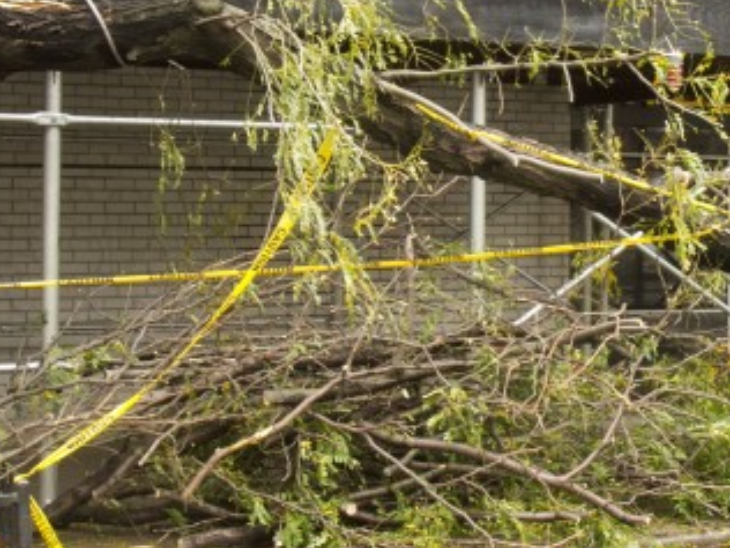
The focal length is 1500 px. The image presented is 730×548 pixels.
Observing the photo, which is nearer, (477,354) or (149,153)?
(477,354)

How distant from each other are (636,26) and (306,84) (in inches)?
112

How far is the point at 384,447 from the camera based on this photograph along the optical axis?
7866mm

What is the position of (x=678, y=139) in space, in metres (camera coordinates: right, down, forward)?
(1.87, -0.80, 8.81)

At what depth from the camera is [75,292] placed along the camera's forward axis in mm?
11703

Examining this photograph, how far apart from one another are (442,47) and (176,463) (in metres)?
3.62

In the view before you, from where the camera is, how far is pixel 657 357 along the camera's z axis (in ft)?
29.5

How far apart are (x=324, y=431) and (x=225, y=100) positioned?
16.3 ft

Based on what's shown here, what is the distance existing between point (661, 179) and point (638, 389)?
1.22 metres

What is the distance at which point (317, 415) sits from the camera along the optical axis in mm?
7749

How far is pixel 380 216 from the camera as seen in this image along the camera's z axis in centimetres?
831

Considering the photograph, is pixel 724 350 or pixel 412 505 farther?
pixel 724 350

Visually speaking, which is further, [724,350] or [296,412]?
[724,350]

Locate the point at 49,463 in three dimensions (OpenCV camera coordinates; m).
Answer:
(-1.53, 0.92, 7.59)

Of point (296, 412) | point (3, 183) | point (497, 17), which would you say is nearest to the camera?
point (296, 412)

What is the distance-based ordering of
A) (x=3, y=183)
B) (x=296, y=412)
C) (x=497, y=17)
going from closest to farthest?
(x=296, y=412)
(x=497, y=17)
(x=3, y=183)

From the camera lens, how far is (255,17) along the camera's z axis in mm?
7703

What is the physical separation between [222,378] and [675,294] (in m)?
2.91

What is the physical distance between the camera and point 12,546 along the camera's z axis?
752 cm

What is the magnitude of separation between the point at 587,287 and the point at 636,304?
4.85 meters

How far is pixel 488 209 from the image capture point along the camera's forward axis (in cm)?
1269

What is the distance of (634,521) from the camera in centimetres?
773

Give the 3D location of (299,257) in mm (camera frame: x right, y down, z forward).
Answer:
(-331, -85, 7729)
